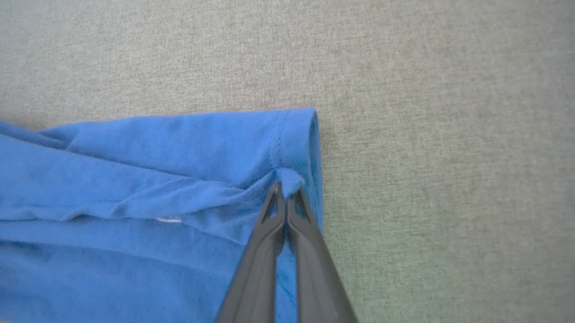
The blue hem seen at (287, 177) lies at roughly 9.4 cm from the camera.
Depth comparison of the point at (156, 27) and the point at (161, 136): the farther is the point at (156, 27).
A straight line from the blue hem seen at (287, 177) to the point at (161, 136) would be 7.4 cm long.
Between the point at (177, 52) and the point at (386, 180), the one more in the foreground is the point at (386, 180).
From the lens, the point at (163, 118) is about 12.1 cm away.
